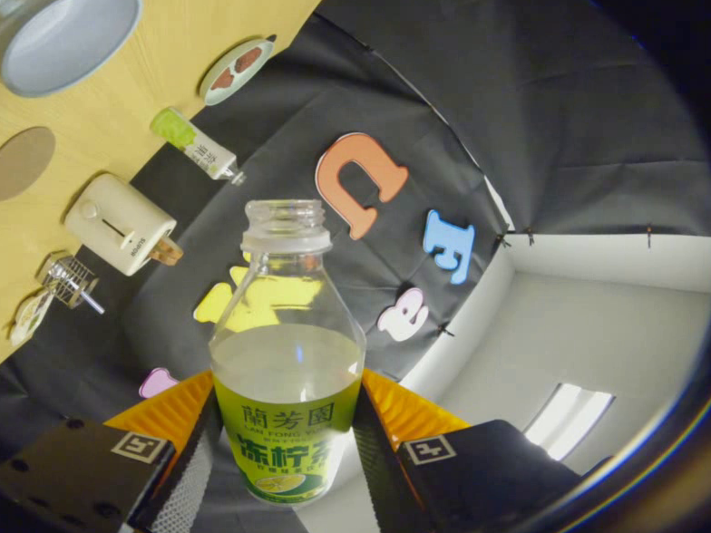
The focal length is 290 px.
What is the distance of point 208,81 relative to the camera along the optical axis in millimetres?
382

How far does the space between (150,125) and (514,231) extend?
1.543 meters

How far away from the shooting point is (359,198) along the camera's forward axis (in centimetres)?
89.1

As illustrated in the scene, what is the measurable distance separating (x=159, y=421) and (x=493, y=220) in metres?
1.451

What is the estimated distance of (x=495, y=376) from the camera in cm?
131.6

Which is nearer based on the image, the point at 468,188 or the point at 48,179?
the point at 48,179

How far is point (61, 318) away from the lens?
0.488 metres

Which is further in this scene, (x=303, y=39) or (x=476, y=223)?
(x=476, y=223)

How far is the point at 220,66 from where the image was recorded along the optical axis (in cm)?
36.4

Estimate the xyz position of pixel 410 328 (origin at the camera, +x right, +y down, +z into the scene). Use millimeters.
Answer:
(239, 297, 1197)

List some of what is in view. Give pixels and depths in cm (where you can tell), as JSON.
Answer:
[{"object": "small green-capped bottle", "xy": [198, 144], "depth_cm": 40.5}, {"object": "wire rack", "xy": [68, 282]}, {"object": "little plate", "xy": [237, 71]}, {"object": "coaster", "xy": [18, 162]}, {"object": "cup", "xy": [66, 37]}, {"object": "cream toaster", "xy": [122, 223], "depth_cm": 34.3}]

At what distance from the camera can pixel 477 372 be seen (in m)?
1.405

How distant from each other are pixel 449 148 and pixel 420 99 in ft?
0.778

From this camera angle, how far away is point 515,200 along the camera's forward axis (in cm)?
109.9

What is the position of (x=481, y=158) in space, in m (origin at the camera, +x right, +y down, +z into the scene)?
(0.520, -0.466, 1.001)

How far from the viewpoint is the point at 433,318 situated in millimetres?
1260

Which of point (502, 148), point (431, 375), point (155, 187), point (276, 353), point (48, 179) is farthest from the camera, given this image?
point (431, 375)

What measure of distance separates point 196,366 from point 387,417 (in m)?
0.878
